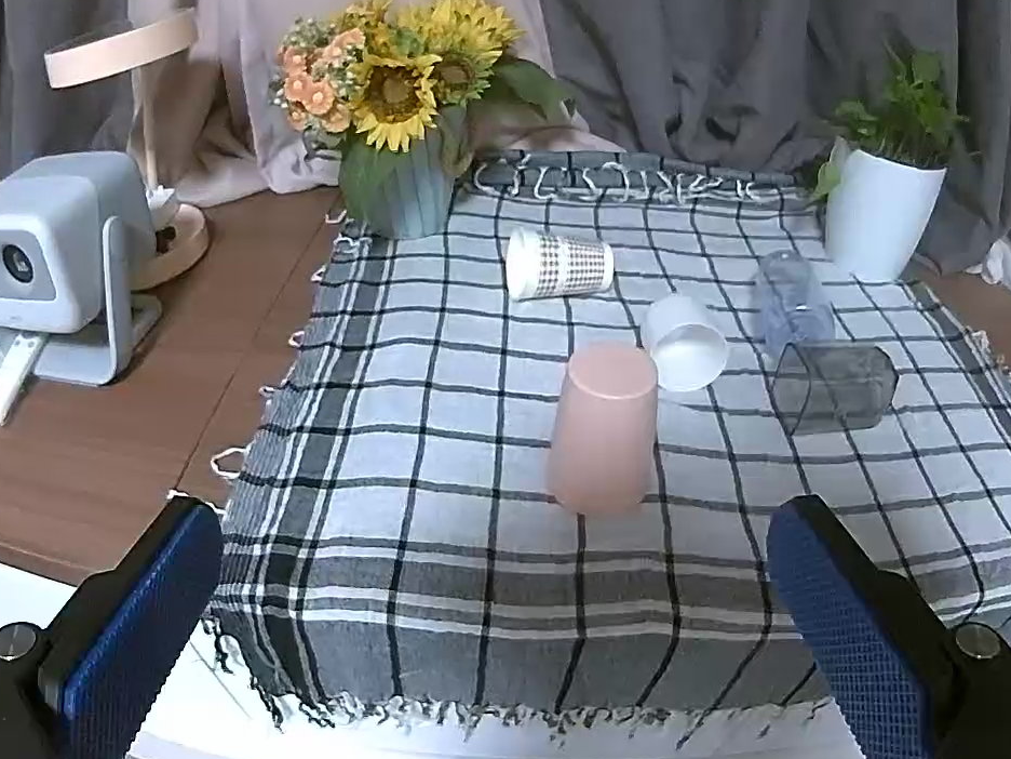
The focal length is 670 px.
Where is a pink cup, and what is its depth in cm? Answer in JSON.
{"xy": [607, 410], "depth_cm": 39.3}
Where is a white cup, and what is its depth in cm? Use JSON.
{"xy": [685, 342], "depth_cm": 51.9}
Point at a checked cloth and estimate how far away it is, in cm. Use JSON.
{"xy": [403, 557], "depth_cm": 40.9}
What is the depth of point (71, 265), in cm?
47.0
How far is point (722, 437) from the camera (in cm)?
49.7
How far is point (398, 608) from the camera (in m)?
0.38
